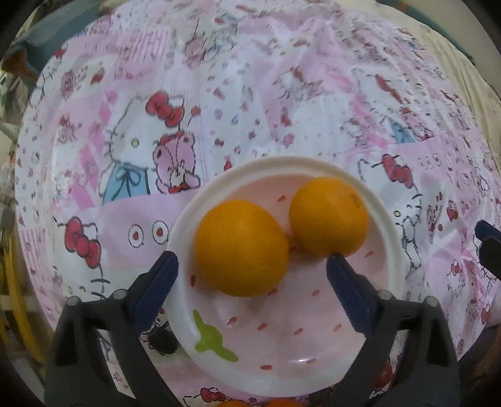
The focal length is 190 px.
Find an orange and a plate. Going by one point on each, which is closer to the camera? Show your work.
Orange: pixel (240, 243), depth ≈ 10.4 cm
Plate: pixel (289, 341), depth ≈ 12.7 cm
Compare the depths: 10.4 < 12.7
Closer: orange
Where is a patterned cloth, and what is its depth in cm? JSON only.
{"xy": [167, 95], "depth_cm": 18.0}
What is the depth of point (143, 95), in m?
0.18
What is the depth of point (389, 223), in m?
0.14
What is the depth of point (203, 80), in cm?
18.3
